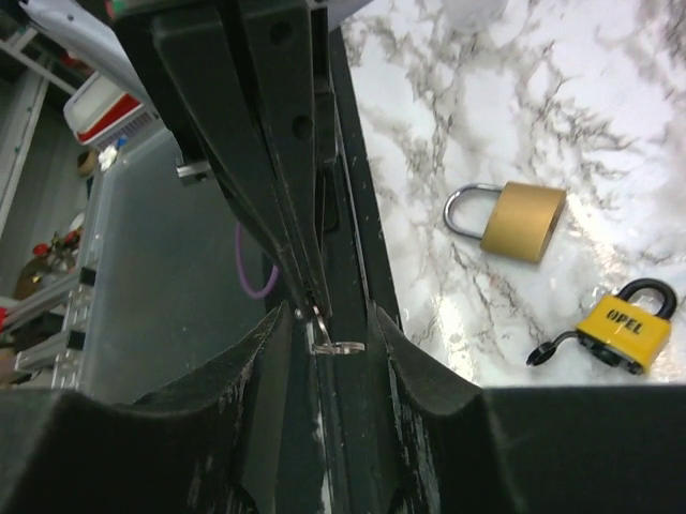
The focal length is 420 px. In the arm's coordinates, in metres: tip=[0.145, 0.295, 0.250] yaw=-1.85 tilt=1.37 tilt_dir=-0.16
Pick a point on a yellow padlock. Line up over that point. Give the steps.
Yellow padlock: at (625, 336)
Where the gripper would land: (487, 399)
Gap right in the image ≈ 0.101 m
Gap up in the image ≈ 0.027 m
Image right, in the arm's axes = (cos(yaw), sin(yaw)) = (cos(-1.85), sin(-1.85)) = (-0.276, -0.961)
Image up, in the arm's axes = (-sin(yaw), cos(yaw)) = (0.961, -0.276)
Move = gap right × image right + gap up × image up = 0.101 × (-0.276, -0.961) + 0.027 × (0.961, -0.276) = (-0.002, -0.105) m
Goal = tip + move = (0.145, 0.295) + (-0.002, -0.105) = (0.143, 0.190) m
Distance to move = √((-0.002)² + (-0.105)²) = 0.105 m
Lined up before the move (within 0.02 m)? 0.105 ≥ 0.02, so no
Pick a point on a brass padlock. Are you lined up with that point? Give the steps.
Brass padlock: at (527, 209)
Where the gripper would land: (487, 399)
Gap right in the image ≈ 0.062 m
Gap up in the image ≈ 0.143 m
Image right, in the arm's axes = (cos(yaw), sin(yaw)) = (cos(-1.85), sin(-1.85)) = (-0.276, -0.961)
Image up, in the arm's axes = (-sin(yaw), cos(yaw)) = (0.961, -0.276)
Move = gap right × image right + gap up × image up = 0.062 × (-0.276, -0.961) + 0.143 × (0.961, -0.276) = (0.120, -0.099) m
Goal = tip + move = (0.145, 0.295) + (0.120, -0.099) = (0.265, 0.196) m
Distance to move = √(0.120² + (-0.099)²) = 0.156 m
Lined up (within 0.02 m)? 0.156 ≥ 0.02, so no
